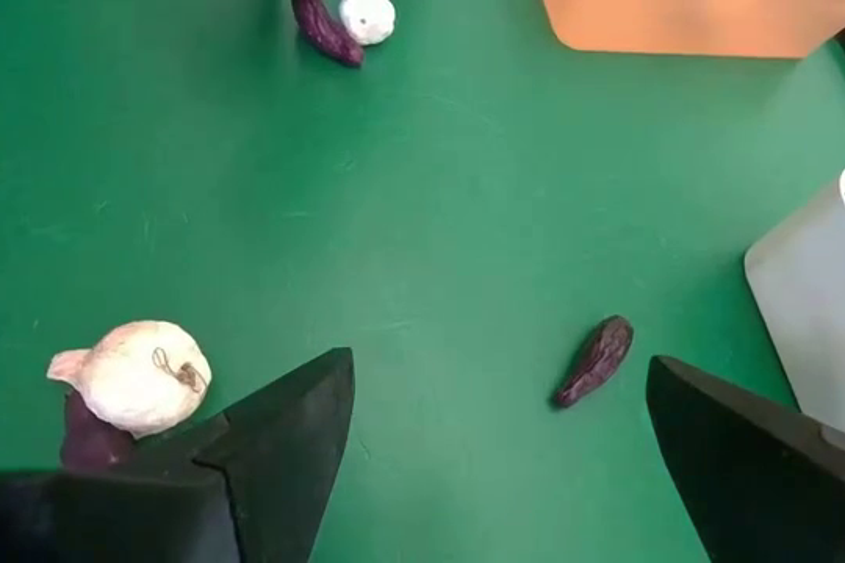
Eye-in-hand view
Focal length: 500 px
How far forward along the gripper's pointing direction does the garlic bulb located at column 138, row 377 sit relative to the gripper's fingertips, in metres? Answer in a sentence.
The forward offset of the garlic bulb located at column 138, row 377 from the gripper's fingertips along the gripper's pointing direction is 0.065 m.
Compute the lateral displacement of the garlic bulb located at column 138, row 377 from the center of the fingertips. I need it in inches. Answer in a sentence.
Measured sideways from the fingers, the position of the garlic bulb located at column 138, row 377 is 5.1 in to the left.
